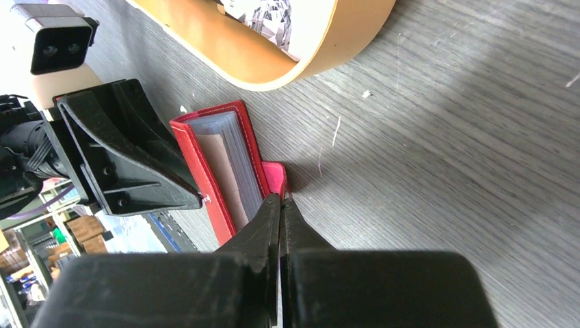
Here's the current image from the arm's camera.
The estimated depth of the spot at pixel (152, 121) from the camera is 24.3 centimeters.
The z-distance from the camera to the spot at pixel (109, 58) is 32.0 centimeters.
Of the spot at pixel (358, 217) and the spot at pixel (227, 70), the more distant from the viewpoint is the spot at pixel (358, 217).
The distance between the lens and the spot at pixel (411, 115) is 11.3 centimeters.
The camera depth at the spot at pixel (429, 160) is 11.5 centimeters.
The distance between the camera and the spot at pixel (178, 165) comes out to 23.2 centimeters.
The real-world distance between the spot at pixel (358, 217) and the spot at pixel (152, 121) is approximately 18.5 centimeters.
